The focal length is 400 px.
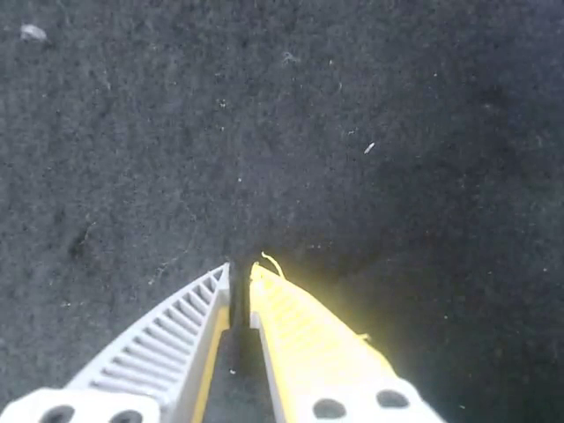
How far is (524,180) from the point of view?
13.5 centimetres

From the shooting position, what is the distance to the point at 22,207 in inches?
5.49

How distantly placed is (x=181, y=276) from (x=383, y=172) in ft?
0.247

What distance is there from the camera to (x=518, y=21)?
136 mm

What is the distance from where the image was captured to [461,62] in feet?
0.450

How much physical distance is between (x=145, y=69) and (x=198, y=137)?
34mm

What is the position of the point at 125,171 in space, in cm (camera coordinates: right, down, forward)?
(-5.0, -1.2, 13.7)

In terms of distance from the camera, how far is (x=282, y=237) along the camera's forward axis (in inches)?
5.21

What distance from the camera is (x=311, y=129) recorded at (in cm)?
13.2

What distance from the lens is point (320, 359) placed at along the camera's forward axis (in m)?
0.087

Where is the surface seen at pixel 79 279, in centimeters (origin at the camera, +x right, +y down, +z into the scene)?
(-6.6, 2.5, 13.7)

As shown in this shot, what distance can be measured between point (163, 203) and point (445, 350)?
10.3cm

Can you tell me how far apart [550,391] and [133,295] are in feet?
0.451

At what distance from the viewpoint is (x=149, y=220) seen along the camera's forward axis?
0.136m

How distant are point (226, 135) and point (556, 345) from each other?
0.124 metres

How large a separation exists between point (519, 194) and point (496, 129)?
0.075ft

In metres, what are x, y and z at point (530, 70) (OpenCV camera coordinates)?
(0.087, -0.046, 0.135)

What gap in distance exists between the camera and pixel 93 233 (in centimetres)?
13.7
